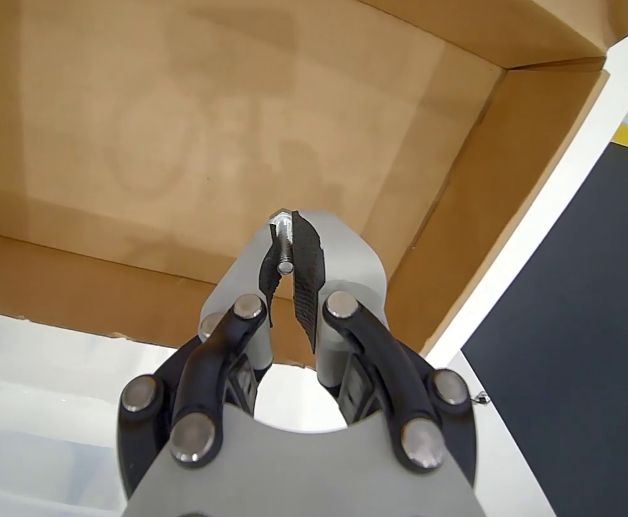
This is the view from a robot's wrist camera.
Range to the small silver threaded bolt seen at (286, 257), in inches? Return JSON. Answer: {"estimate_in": 4.9}
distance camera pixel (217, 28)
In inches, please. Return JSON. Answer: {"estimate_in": 5.9}
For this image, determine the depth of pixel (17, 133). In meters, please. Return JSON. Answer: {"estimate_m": 0.168}
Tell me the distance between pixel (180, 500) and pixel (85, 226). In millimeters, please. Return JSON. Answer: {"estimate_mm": 211}
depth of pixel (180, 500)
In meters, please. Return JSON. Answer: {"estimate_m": 0.053}
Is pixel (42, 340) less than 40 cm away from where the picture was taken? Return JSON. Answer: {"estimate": true}
